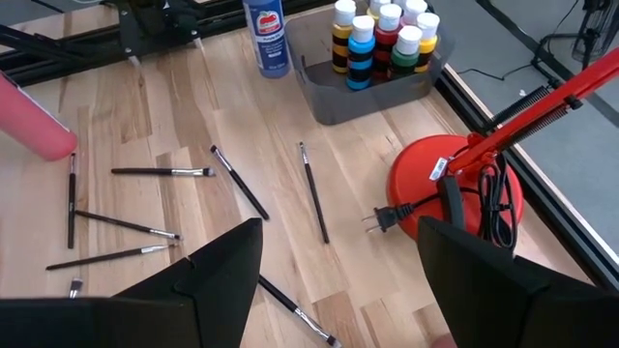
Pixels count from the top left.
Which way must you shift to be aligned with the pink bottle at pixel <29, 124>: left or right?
left
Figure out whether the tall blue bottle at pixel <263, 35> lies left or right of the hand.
left
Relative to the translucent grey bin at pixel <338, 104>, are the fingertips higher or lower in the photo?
lower
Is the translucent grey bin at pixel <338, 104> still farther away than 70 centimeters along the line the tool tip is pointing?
no
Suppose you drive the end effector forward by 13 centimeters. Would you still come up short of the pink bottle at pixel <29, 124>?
yes
